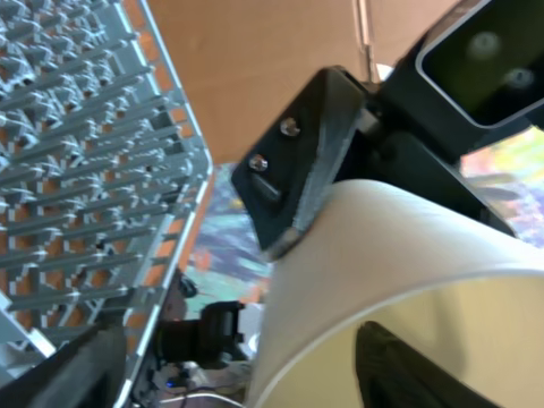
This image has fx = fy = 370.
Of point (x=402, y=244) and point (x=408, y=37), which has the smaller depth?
point (x=402, y=244)
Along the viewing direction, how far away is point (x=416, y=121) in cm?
roughly 16.4 cm
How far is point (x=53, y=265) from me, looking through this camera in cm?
roughly 39.2 cm
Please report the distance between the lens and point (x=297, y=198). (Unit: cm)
roughly 11.1 cm
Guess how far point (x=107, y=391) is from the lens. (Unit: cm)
roughly 8.0 cm
